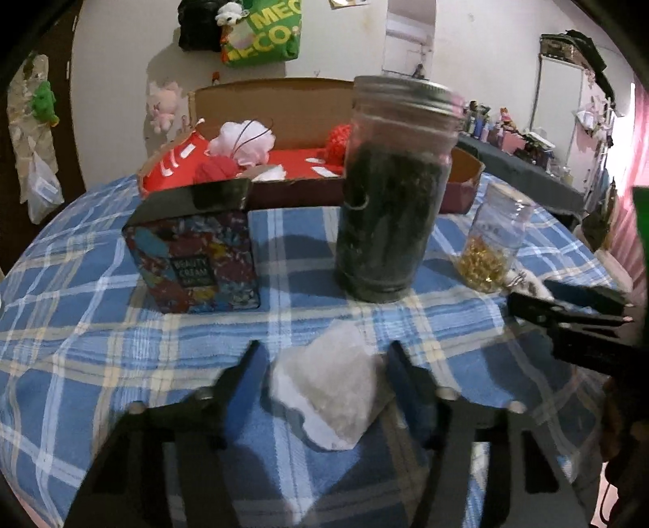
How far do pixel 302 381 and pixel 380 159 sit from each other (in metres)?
0.10

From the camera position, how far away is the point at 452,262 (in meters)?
0.19

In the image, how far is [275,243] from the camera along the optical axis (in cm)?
19.1

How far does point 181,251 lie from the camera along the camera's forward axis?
0.11 m

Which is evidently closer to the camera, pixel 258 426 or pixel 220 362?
pixel 258 426

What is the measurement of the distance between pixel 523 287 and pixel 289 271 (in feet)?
0.62

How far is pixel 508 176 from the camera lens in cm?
69.3

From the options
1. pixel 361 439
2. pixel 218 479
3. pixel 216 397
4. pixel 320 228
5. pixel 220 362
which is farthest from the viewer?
pixel 320 228

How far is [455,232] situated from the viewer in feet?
0.75

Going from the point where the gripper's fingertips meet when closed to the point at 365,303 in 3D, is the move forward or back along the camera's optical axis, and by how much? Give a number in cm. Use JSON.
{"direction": "forward", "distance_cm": 2.1}

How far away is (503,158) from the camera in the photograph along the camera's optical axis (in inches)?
26.34

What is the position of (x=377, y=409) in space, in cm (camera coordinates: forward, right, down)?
(9.8, 2.3, 5.6)

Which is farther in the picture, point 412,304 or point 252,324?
point 412,304

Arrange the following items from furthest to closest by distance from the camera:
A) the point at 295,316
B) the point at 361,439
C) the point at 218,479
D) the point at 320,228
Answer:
the point at 320,228 → the point at 295,316 → the point at 361,439 → the point at 218,479

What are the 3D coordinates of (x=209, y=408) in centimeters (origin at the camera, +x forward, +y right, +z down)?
(6.5, -3.6, 4.0)

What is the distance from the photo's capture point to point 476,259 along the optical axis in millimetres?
164

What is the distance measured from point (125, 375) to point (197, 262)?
7.9 cm

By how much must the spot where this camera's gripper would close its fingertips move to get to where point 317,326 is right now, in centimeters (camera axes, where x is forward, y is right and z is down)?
(0.6, -0.4, -1.0)

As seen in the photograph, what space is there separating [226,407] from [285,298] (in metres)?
0.09

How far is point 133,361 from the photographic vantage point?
105 mm

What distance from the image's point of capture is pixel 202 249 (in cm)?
10.9

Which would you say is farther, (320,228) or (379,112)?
(320,228)

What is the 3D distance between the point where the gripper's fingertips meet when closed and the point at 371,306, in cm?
4.0

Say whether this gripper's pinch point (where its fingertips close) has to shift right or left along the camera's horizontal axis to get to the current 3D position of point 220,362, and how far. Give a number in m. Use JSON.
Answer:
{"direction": "left", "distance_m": 0.053}

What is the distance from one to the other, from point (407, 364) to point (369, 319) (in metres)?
0.05

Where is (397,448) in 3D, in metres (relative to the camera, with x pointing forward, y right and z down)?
(0.089, 0.032, 0.073)
